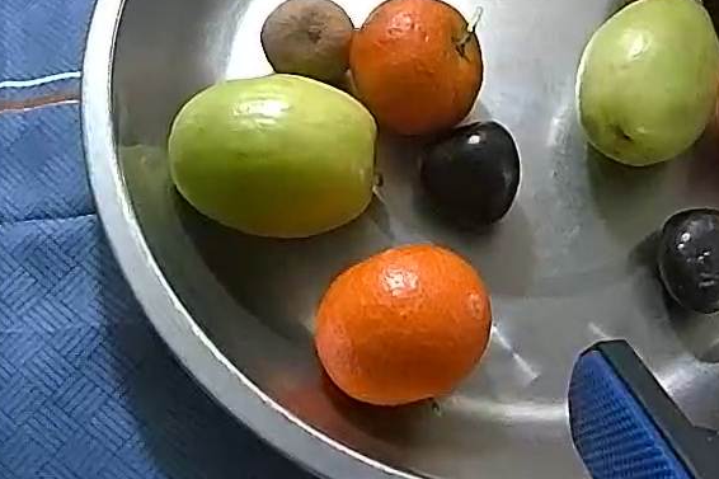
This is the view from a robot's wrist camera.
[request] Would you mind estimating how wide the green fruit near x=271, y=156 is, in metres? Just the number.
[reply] 0.049
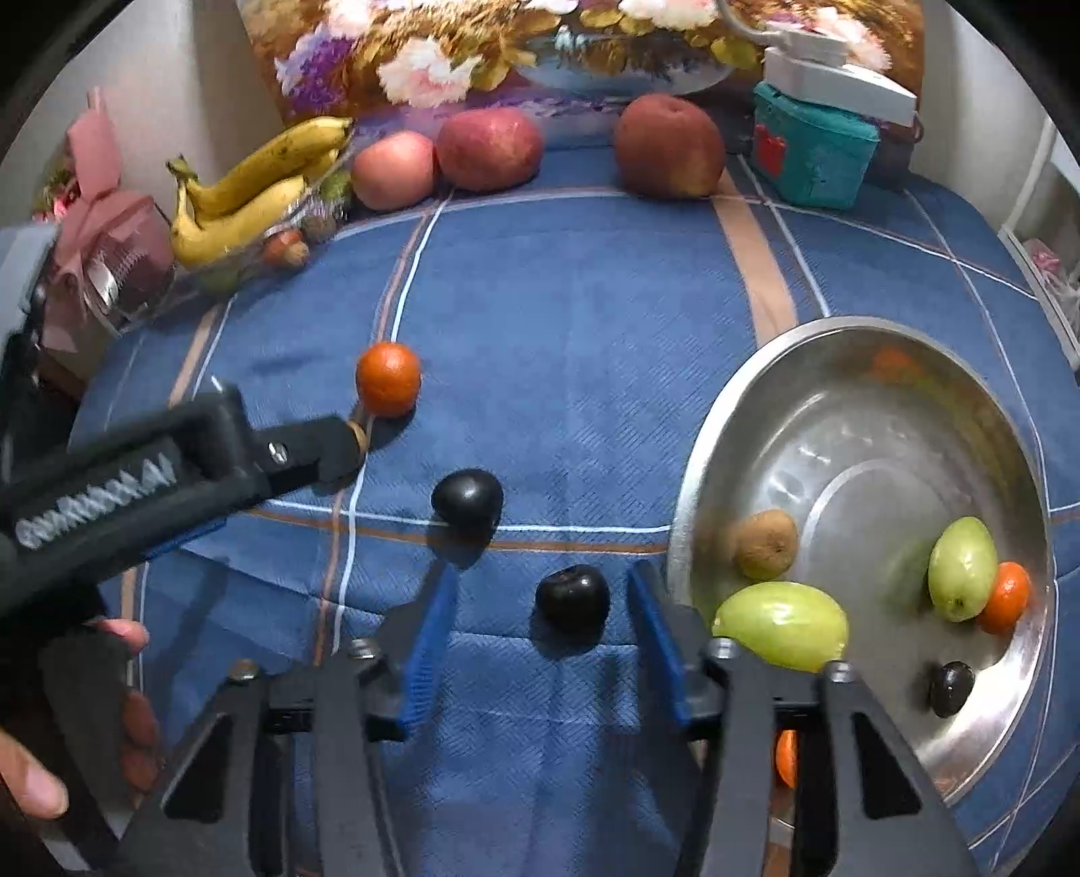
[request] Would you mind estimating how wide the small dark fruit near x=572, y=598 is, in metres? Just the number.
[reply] 0.026
